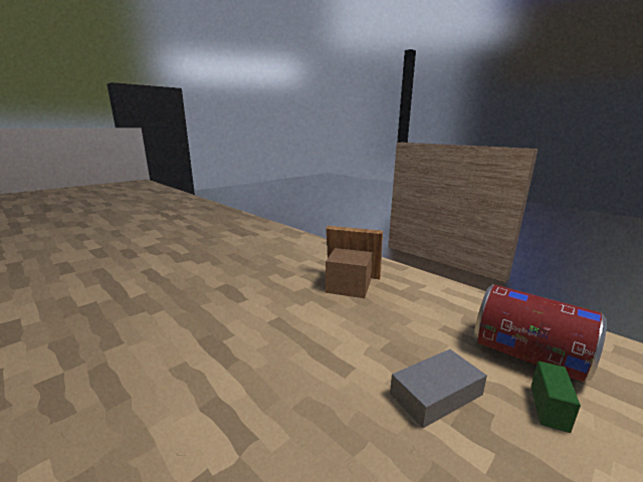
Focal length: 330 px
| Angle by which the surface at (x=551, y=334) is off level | 62° |
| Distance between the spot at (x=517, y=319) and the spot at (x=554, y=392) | 0.079 m |
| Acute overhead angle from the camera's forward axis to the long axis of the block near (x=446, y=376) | 61° |
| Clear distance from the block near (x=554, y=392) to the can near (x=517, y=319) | 0.010 m |
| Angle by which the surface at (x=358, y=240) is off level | 77° |
